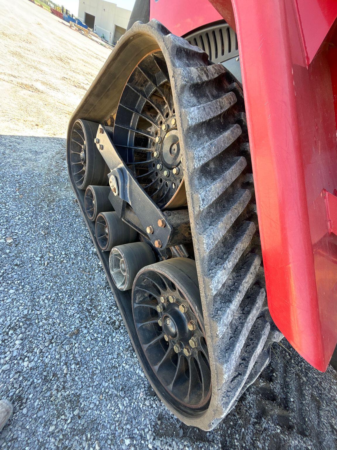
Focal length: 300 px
the steel bracket camera depth (m): 1.3
range to the black drive wheel at (151,132) (m): 1.6
the tractor undercarriage range from camera (m): 1.2
